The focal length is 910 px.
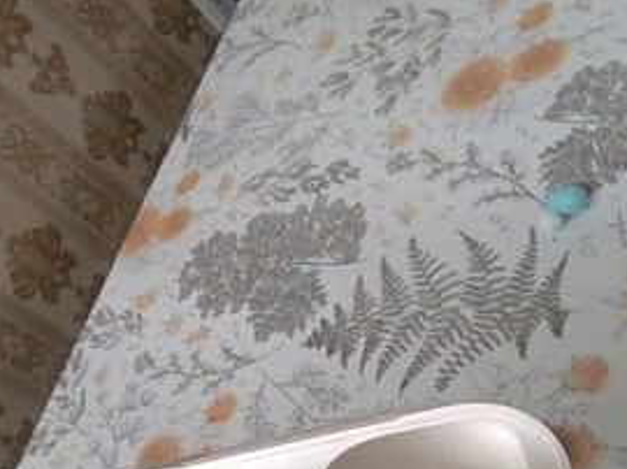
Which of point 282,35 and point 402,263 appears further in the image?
point 282,35

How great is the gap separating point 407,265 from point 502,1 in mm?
197

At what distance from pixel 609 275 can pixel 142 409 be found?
30.6 centimetres

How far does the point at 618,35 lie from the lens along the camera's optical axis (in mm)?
537

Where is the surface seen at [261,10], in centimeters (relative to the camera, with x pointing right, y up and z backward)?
(-4.6, 18.8, -79.1)

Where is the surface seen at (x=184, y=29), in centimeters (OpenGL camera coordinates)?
(-12.3, 19.2, -87.0)

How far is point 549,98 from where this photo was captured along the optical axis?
541 millimetres

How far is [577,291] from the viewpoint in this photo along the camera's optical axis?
17.97 inches

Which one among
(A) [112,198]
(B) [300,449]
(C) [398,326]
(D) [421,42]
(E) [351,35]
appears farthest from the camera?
(A) [112,198]

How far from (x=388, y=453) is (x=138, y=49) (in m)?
0.768

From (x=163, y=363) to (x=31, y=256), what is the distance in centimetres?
19.9

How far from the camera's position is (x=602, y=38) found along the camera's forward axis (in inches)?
21.39

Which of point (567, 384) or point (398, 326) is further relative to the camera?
point (398, 326)

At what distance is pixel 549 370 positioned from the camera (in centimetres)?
44.0

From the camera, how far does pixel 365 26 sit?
688 mm

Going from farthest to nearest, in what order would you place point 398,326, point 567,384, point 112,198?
point 112,198 → point 398,326 → point 567,384

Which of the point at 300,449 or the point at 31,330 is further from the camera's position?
the point at 31,330

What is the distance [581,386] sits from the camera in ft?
1.399

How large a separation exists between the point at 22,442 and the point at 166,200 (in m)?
0.235

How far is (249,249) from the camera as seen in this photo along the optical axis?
0.622m

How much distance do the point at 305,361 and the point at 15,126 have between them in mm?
349

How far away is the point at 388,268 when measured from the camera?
21.13 inches

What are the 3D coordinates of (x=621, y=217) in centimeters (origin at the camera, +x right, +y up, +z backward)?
(15.0, 0.7, -46.8)
